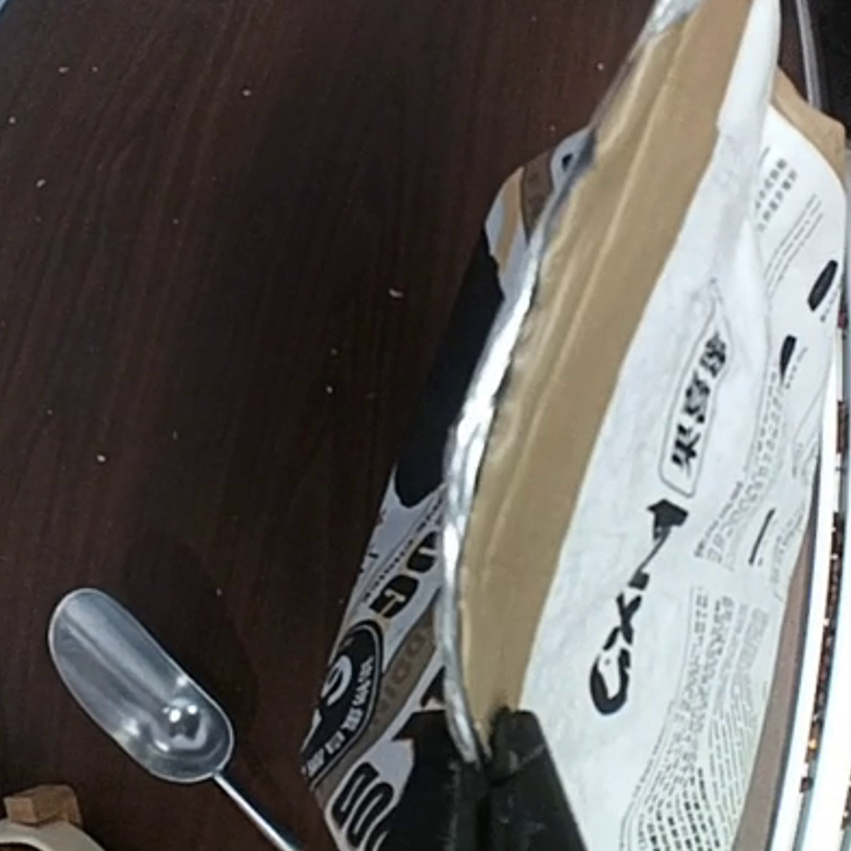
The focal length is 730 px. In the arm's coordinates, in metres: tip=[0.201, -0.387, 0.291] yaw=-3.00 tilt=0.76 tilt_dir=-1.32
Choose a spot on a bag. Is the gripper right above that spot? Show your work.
Bag: at (695, 476)
Where the gripper would land: (536, 647)
Gap right in the image ≈ 0.039 m
Gap up in the image ≈ 0.045 m
Image right, in the arm's axes = (cos(yaw), sin(yaw)) = (cos(-3.00), sin(-3.00)) = (-0.990, -0.141)
Image up, in the arm's axes = (-sin(yaw), cos(yaw)) = (0.141, -0.990)
Move = gap right · image right + gap up · image up = 0.039 · (-0.990, -0.141) + 0.045 · (0.141, -0.990) = (-0.032, -0.050) m
Goal = tip + move = (0.201, -0.387) + (-0.032, -0.050) = (0.169, -0.437) m
Length of the move = √((-0.032)² + (-0.050)²) = 0.059 m
Lined up (within 0.02 m)? 0.059 ≥ 0.02, so no
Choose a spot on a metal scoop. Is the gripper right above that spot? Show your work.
Metal scoop: at (148, 689)
Where the gripper would land: (536, 647)
Gap right in the image ≈ -0.193 m
Gap up in the image ≈ -0.031 m
Image right, in the arm's axes = (cos(yaw), sin(yaw)) = (cos(-3.00), sin(-3.00)) = (-0.990, -0.141)
Image up, in the arm's axes = (-sin(yaw), cos(yaw)) = (0.141, -0.990)
Move = gap right · image right + gap up · image up = -0.193 · (-0.990, -0.141) + (-0.031) · (0.141, -0.990) = (0.187, 0.058) m
Goal = tip + move = (0.201, -0.387) + (0.187, 0.058) = (0.388, -0.329) m
Length of the move = √(0.187² + 0.058²) = 0.196 m
Lined up (within 0.02 m)? 0.196 ≥ 0.02, so no
